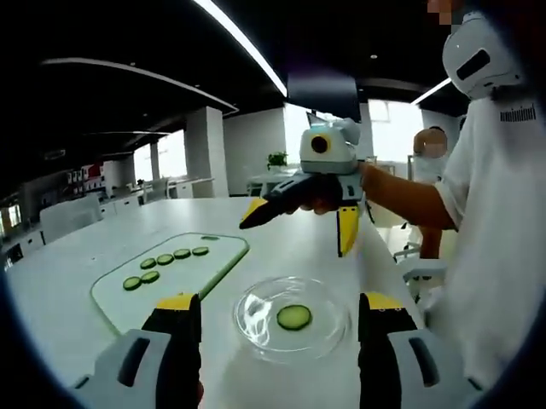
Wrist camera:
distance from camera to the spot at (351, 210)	17.2 centimeters.
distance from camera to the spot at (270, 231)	40.4 centimeters.
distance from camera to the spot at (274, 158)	278.5 centimeters.
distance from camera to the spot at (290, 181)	26.2 centimeters.
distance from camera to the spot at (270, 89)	365.9 centimeters.
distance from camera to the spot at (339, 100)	87.4 centimeters.
